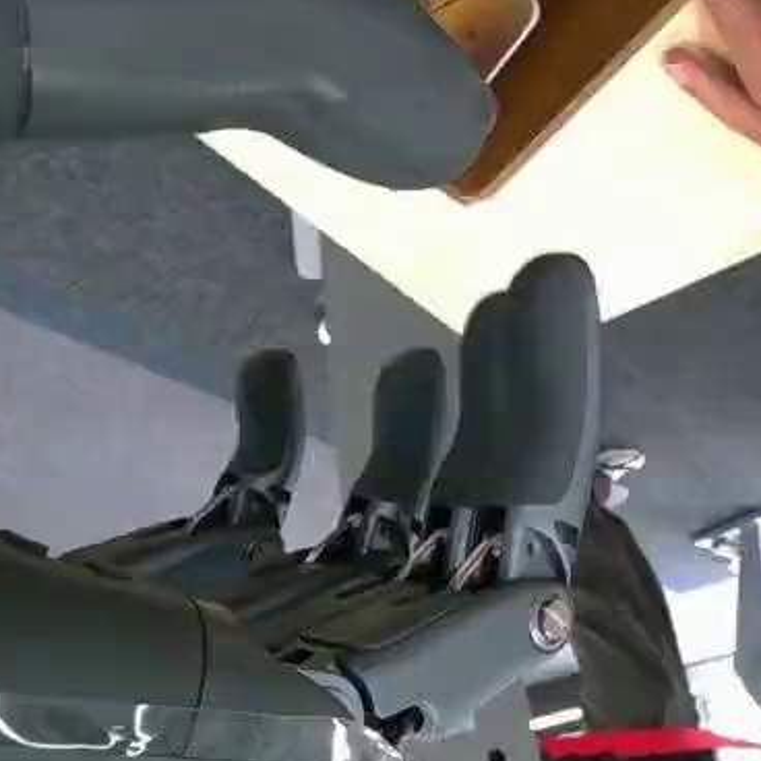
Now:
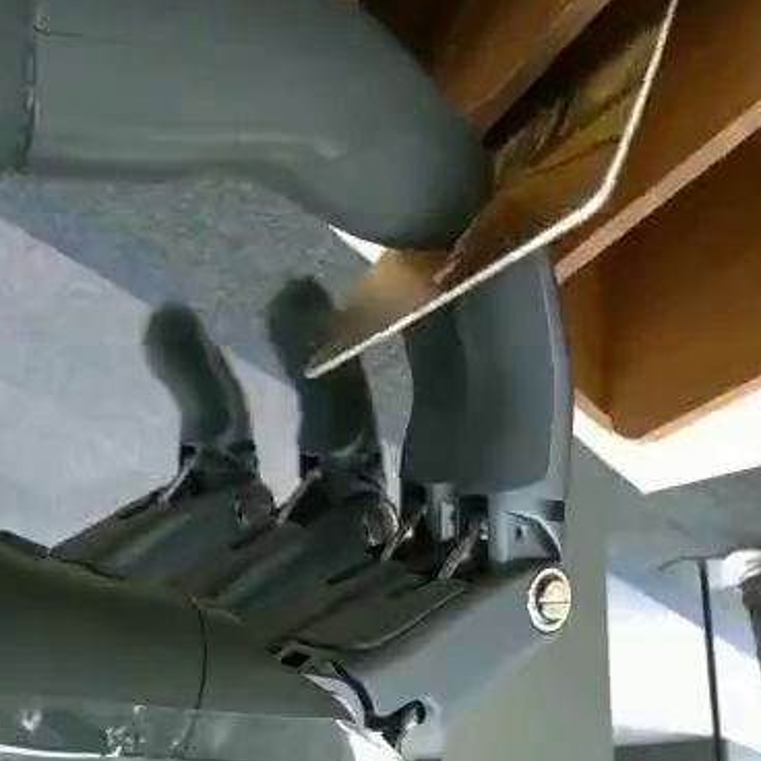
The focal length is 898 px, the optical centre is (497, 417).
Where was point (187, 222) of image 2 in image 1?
[15, 209]
